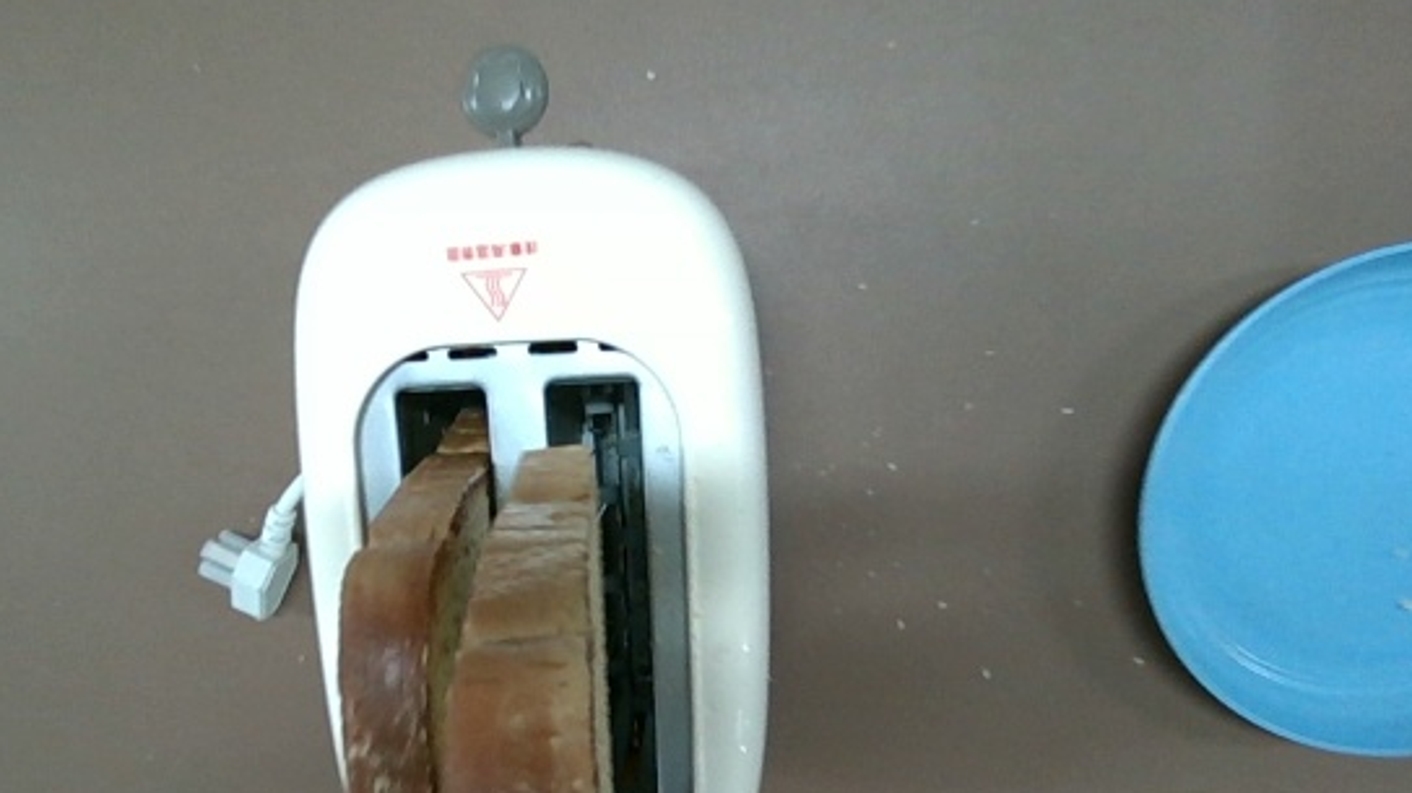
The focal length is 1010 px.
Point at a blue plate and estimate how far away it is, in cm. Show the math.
Pixel: (1283, 490)
Endpoints: (1281, 295), (1281, 734)
Apparent size = 734 - 295 = 439 px
Physical size: about 17.4 cm
Distance from the camera = focal length * physical size / apparent size = 1010 * 17.4 / 439 = 40.0 cm
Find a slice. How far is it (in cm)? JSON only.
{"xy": [412, 575], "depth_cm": 21.7}
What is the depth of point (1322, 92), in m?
0.374
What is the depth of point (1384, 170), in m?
0.377
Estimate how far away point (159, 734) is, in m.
0.484
